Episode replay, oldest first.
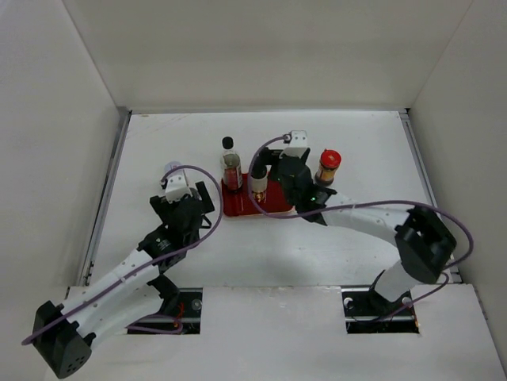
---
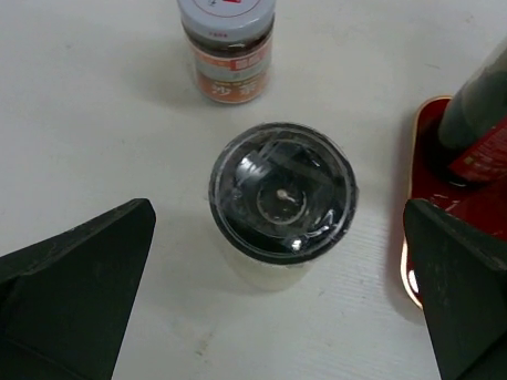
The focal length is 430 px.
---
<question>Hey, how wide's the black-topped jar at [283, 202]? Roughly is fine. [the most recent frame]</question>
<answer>Approximately 6 cm</answer>
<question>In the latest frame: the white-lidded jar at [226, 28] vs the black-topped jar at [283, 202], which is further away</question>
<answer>The white-lidded jar</answer>
